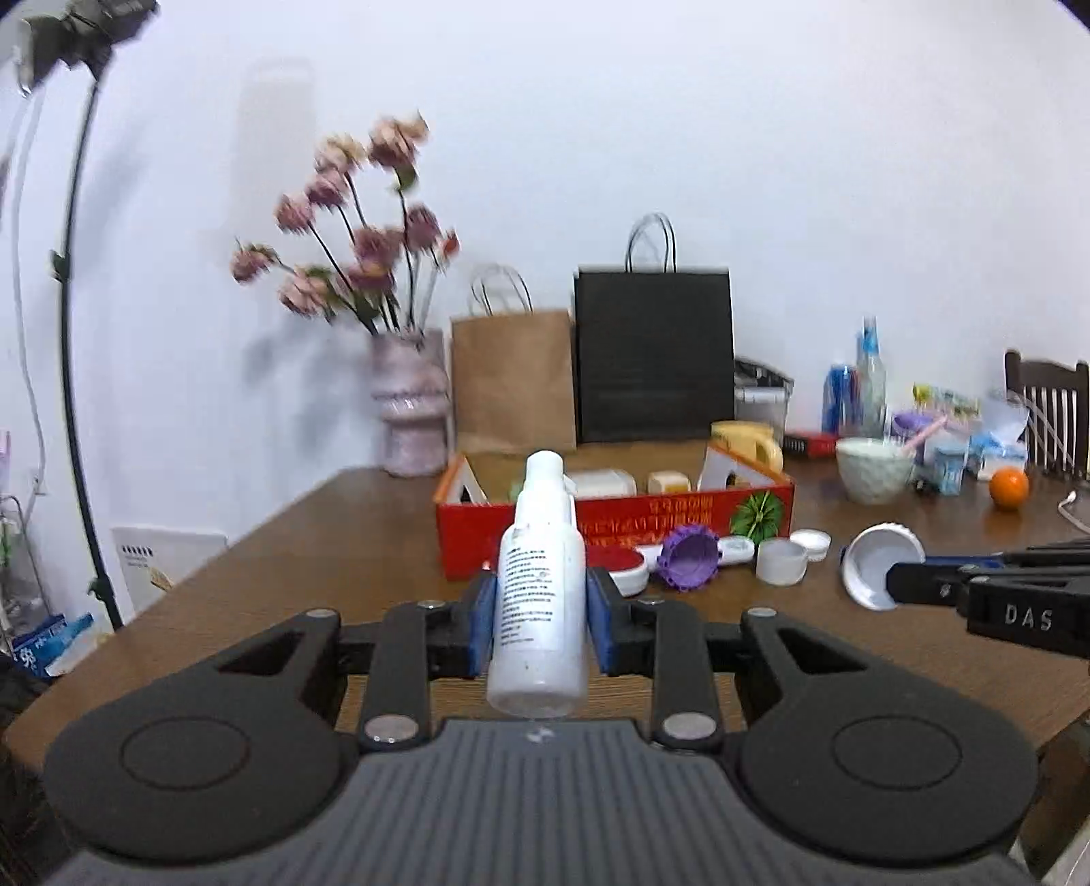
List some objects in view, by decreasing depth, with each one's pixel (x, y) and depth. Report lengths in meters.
blue can: [841, 398]; 0.855 m
clear glass bottle: [872, 373]; 0.847 m
brown paper bag: [512, 377]; 0.845 m
red cardboard box: [809, 445]; 0.821 m
pink flower vase: [409, 386]; 0.790 m
black paper bag: [653, 351]; 0.790 m
yellow mug: [755, 441]; 0.676 m
white bowl: [872, 471]; 0.552 m
red cardboard box: [734, 494]; 0.435 m
purple bottle cap: [689, 558]; 0.398 m

